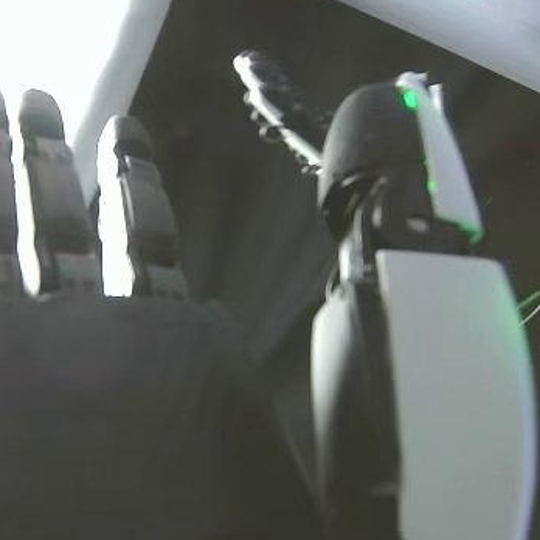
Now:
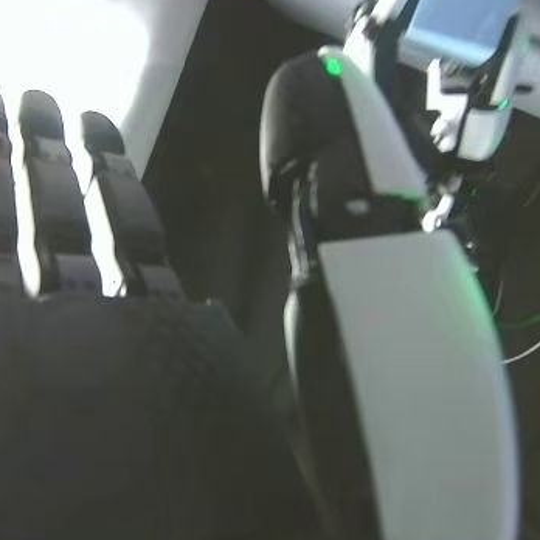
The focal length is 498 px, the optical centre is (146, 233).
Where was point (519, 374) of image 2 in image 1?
hidden
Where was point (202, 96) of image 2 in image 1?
[183, 50]
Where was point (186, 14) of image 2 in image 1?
out of view
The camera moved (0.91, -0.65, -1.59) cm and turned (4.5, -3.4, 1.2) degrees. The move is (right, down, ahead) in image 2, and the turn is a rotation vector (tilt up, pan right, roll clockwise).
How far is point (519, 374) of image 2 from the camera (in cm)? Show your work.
In image 1: hidden, so can't triangulate
Depth ≈ 75.9 cm
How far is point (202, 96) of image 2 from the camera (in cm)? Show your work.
In image 1: (183, 50)
Lens distortion: small
With the camera's turn undone = (183, 50) rotated by (-4.5, 3.4, -1.2) degrees = (208, 91)
Parallax in x = 208 - 202 = 6 px, too small to triangulate
Depth ≈ 89.3 cm
